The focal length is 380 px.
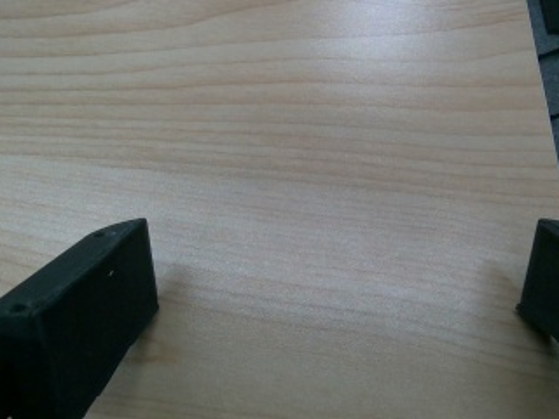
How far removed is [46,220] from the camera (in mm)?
111

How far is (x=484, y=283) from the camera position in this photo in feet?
0.309

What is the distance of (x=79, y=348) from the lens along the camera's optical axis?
62 millimetres

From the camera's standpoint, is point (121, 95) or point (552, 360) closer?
point (552, 360)

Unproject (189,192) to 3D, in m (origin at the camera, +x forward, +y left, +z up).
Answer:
(0.112, 0.026, 0.005)

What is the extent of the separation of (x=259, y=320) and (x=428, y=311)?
0.042 m

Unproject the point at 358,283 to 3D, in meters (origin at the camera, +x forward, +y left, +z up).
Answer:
(0.097, -0.021, -0.019)

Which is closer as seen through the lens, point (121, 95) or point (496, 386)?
point (496, 386)

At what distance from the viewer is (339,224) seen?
10.4 centimetres

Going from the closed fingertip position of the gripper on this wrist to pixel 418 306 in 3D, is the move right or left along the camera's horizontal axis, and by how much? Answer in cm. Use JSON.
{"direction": "right", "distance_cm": 1.8}

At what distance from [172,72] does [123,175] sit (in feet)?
0.140

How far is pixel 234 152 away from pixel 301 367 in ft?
0.211

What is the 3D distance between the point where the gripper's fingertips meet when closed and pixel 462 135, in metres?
0.050

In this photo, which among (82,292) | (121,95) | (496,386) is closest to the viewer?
(82,292)

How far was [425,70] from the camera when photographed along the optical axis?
0.128 metres

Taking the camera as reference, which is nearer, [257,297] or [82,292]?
[82,292]

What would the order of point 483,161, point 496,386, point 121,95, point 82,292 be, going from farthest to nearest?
point 121,95 → point 483,161 → point 496,386 → point 82,292

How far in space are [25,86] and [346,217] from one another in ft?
0.388

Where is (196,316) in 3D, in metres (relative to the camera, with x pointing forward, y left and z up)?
(0.096, 0.020, -0.027)

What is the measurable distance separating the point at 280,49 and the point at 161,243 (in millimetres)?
80

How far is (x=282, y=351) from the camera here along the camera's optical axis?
91mm

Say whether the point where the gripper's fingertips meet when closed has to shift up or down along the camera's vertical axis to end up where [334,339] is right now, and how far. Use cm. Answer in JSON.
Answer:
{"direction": "down", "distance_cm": 2.5}

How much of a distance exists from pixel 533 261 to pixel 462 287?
21mm

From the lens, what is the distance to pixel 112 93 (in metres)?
0.132

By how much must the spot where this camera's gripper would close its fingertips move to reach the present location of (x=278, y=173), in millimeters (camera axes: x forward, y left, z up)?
(2, 17, 17)

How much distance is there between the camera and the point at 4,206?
11.4 cm

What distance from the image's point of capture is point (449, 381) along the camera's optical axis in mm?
85
